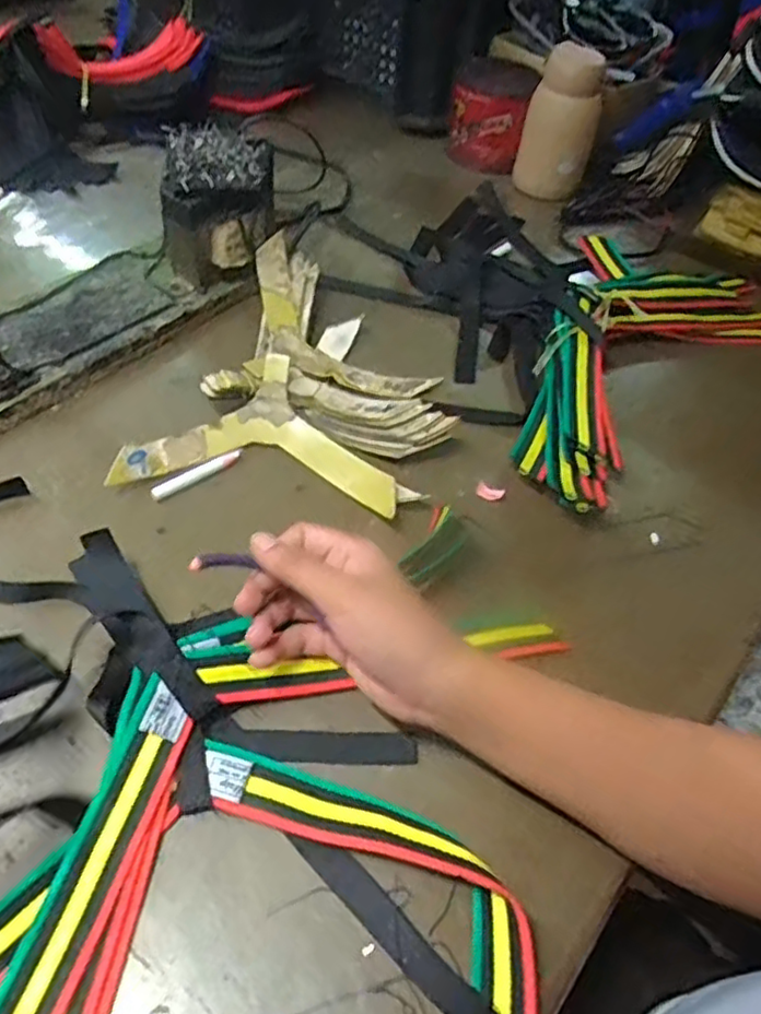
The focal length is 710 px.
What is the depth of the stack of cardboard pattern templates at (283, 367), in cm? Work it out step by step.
Opposite edges: (282, 231), (107, 486)
True size ~ 23.2 cm
Size in the image = sqrt((282 - 107)**2 + (486 - 231)**2) = 309 px
Depth = focal length * true size / size in the image = 710 * 23.2 / 309 = 53.3 cm
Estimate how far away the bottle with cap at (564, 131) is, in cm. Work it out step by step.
Opposite edges: (581, 45), (541, 200)
True size ~ 16.9 cm
Size in the image = sqrt((581 - 541)**2 + (200 - 45)**2) = 160 px
Depth = focal length * true size / size in the image = 710 * 16.9 / 160 = 75.0 cm
